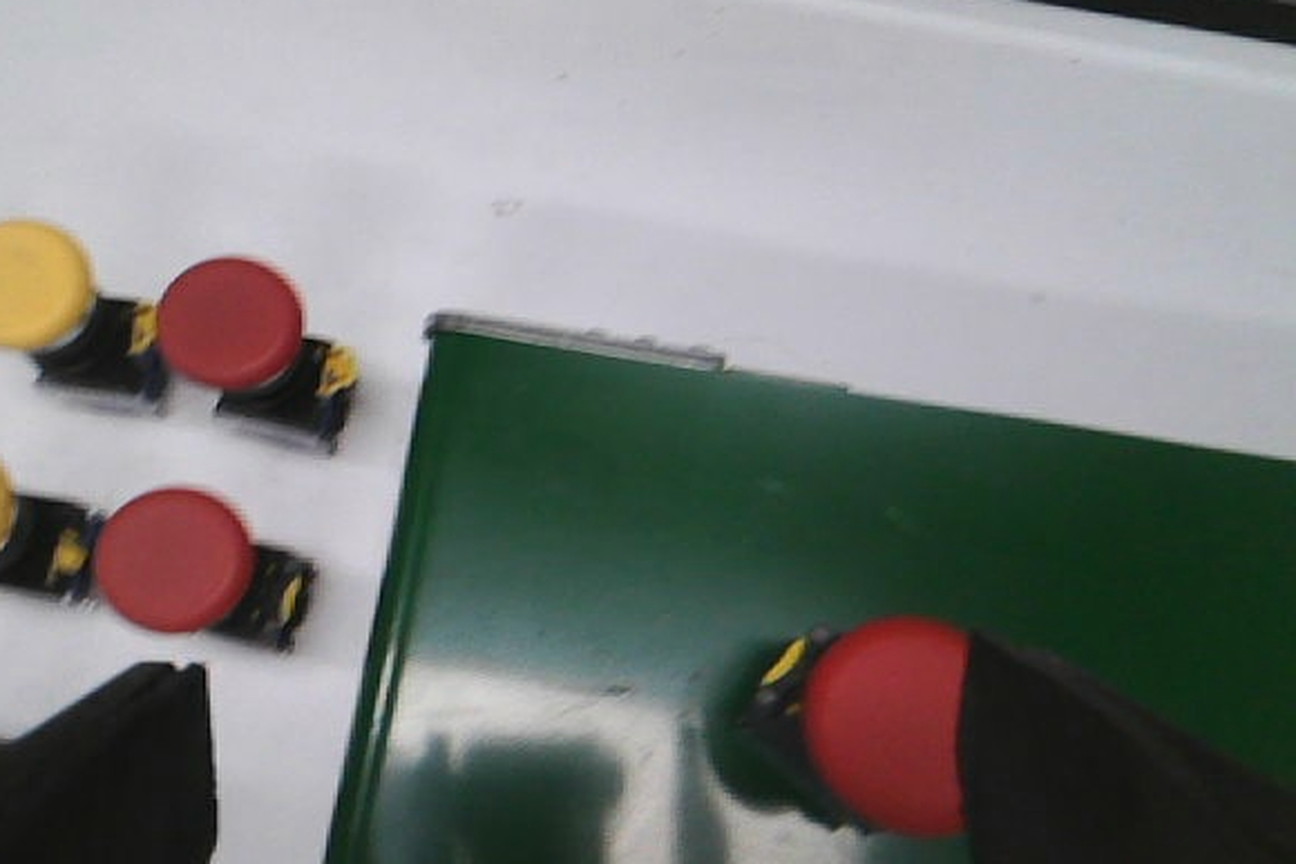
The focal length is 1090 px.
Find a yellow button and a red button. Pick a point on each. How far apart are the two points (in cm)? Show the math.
Yellow button: at (16, 277), depth: about 28.6 cm
Red button: at (175, 557), depth: about 26.7 cm
Offset in the image plane: about 8.6 cm
Depth offset = 28.6 - 26.7 = 1.9 cm
Total distance = sqrt(offset in the image plane^2 + depth offset^2) = sqrt(8.6^2 + 1.9^2) = 8.8 cm
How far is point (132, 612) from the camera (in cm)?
26.5
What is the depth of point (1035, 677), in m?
0.09
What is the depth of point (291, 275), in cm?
36.7
